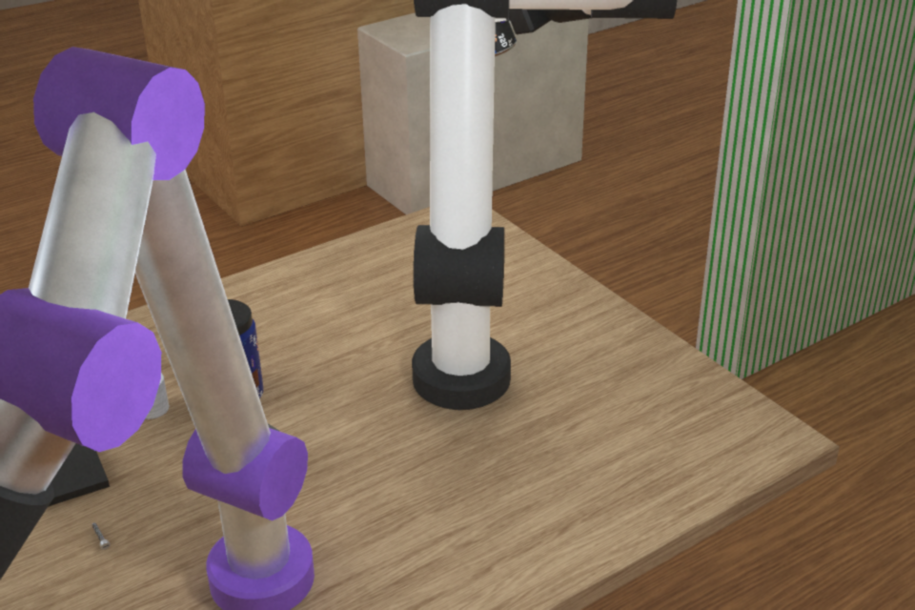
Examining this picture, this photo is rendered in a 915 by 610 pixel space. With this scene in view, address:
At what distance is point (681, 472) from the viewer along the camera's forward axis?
51.99 inches

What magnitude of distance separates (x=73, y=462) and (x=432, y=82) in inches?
22.39

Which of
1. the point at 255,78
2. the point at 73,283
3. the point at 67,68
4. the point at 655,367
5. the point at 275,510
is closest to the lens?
the point at 73,283

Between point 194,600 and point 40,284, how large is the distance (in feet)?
1.771

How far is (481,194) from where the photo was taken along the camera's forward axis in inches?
51.88

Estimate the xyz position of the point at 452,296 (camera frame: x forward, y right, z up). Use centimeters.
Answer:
(134.2, -0.6, 0.9)

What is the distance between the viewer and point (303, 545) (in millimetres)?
1187

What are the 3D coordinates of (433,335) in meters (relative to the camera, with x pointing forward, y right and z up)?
(1.408, -0.028, -0.035)

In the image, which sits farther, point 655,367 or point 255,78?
point 255,78

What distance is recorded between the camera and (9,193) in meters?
3.223

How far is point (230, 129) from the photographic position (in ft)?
9.541

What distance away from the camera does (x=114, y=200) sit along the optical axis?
765mm

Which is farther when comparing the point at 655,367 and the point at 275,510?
the point at 655,367

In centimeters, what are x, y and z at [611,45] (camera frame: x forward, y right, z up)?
(402.1, 50.9, 85.9)

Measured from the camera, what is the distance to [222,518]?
1.128 meters

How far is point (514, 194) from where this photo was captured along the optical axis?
3.182 metres

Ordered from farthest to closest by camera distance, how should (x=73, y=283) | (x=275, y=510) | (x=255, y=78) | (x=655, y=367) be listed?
(x=255, y=78) → (x=655, y=367) → (x=275, y=510) → (x=73, y=283)

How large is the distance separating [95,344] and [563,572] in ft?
2.142

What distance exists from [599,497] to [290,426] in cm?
36.3

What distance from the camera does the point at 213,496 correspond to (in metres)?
1.095

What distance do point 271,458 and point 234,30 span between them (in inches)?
75.75

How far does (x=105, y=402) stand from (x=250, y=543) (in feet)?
1.501
